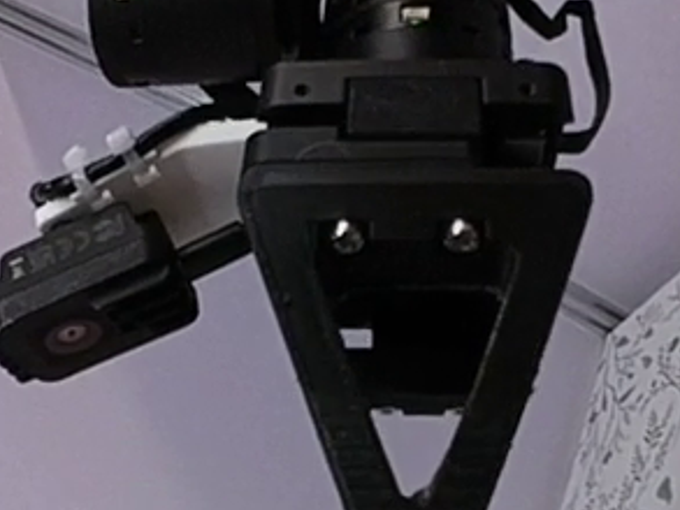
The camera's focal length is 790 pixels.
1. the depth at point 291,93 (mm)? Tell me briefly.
About 156 mm from the camera.
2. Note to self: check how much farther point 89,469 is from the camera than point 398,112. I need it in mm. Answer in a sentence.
It's 535 mm farther away.
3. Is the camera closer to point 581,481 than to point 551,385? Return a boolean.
true
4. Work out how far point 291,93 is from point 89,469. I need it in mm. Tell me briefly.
Around 620 mm, point to point.
